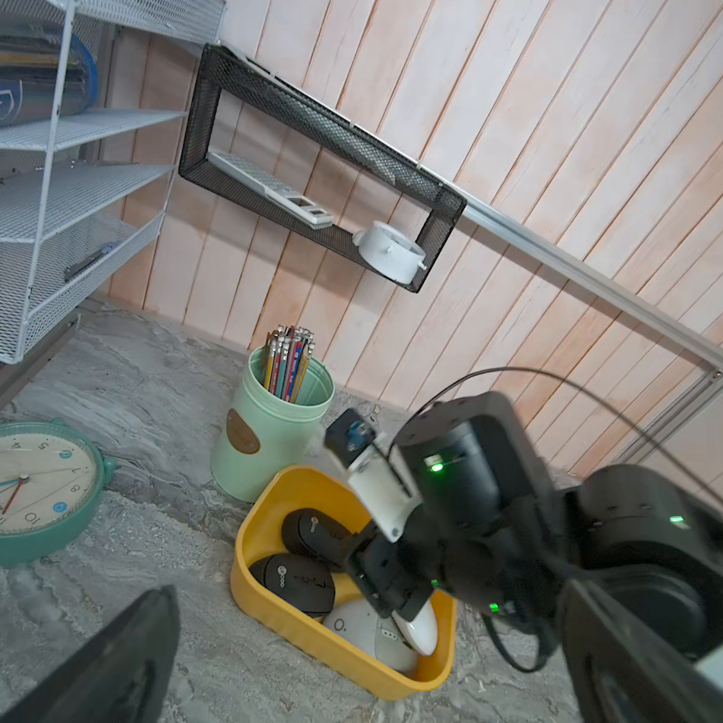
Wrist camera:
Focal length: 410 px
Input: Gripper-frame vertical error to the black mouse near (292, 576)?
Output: down by 27.3 cm
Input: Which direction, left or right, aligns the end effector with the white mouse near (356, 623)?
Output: left
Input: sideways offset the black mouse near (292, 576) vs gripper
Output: left by 7.7 cm
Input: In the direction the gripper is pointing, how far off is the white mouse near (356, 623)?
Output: 19.2 cm
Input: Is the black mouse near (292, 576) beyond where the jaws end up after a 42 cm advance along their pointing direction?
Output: nope
